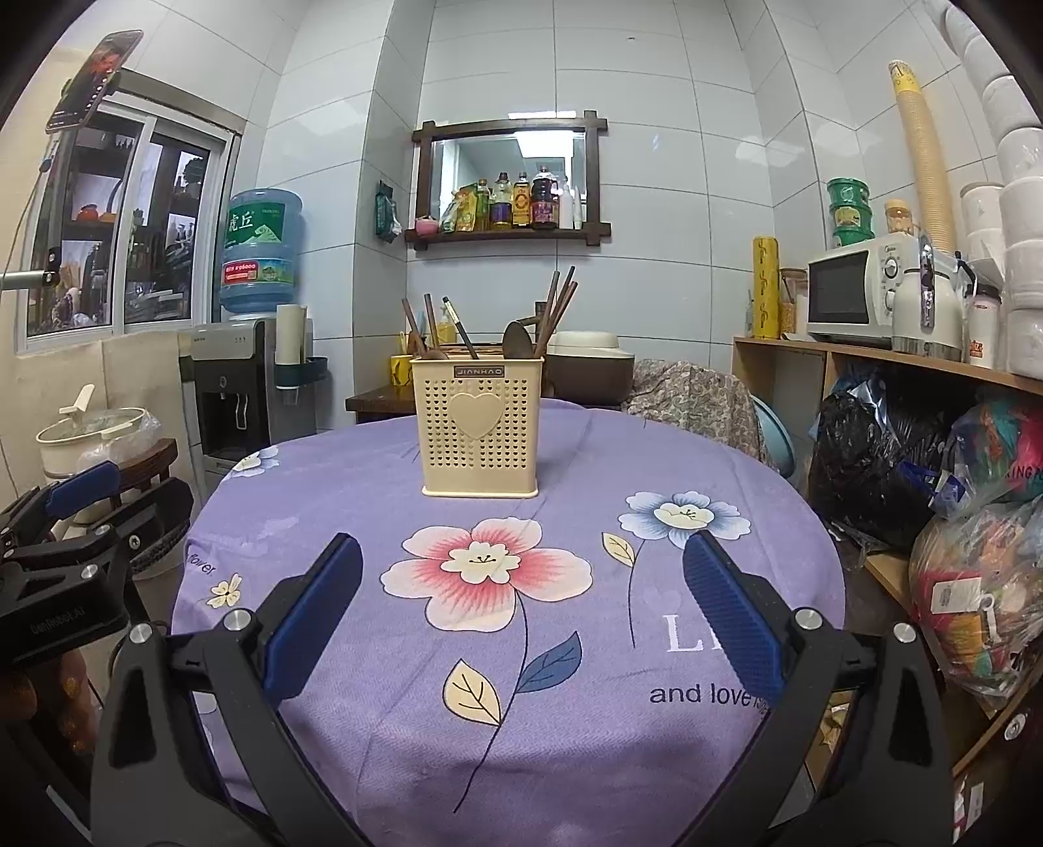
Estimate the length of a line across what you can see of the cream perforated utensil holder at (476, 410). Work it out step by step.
Real size ~ 13.0 cm
Edge pixels: (418, 426), (537, 428)
Size in pixels = sqrt((537 - 418)**2 + (428 - 426)**2) = 119 px
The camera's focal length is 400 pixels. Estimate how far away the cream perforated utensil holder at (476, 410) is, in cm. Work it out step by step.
Depth = focal length * real size / size in pixels = 400 * 13.0 / 119 = 43.7 cm
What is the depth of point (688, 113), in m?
1.189
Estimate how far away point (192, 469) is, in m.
0.969
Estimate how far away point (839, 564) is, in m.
0.277
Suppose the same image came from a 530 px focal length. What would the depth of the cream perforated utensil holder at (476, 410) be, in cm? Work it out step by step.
Depth = focal length * real size / size in pixels = 530 * 13.0 / 119 = 57.9 cm
